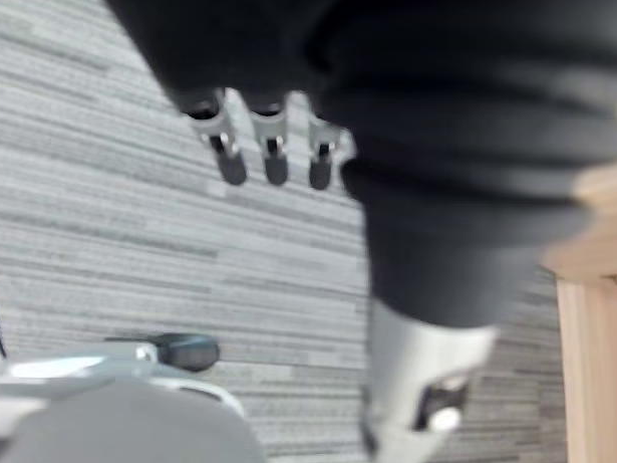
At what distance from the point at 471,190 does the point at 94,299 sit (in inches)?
24.63

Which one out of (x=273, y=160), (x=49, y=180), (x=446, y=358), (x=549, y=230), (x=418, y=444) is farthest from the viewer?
(x=49, y=180)

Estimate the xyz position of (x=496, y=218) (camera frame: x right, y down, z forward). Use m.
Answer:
(0.043, -0.003, 0.069)

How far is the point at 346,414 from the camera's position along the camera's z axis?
643mm

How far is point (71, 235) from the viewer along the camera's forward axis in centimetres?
53.9

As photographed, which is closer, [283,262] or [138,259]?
[138,259]

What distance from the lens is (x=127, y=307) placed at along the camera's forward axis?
21.45 inches

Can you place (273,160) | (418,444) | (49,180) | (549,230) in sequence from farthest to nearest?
(49,180) > (273,160) > (418,444) > (549,230)

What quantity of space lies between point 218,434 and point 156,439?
0.04m

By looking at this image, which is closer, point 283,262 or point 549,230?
point 549,230

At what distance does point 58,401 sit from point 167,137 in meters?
0.59

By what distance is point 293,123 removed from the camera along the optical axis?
75.9 centimetres

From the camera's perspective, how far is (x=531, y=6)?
0.05m

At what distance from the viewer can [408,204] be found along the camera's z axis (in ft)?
0.25

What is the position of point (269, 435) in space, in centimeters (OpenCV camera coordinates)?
(-7.6, 39.5, 58.1)

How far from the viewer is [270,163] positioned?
0.19m

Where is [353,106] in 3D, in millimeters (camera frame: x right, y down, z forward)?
(8, -23, 57)

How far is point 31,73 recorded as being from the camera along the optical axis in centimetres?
57.1

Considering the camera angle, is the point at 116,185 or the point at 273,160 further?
the point at 116,185

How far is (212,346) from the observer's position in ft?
1.78

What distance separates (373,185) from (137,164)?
64.2 cm

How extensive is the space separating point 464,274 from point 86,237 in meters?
0.64

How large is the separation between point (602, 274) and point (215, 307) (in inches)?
43.51
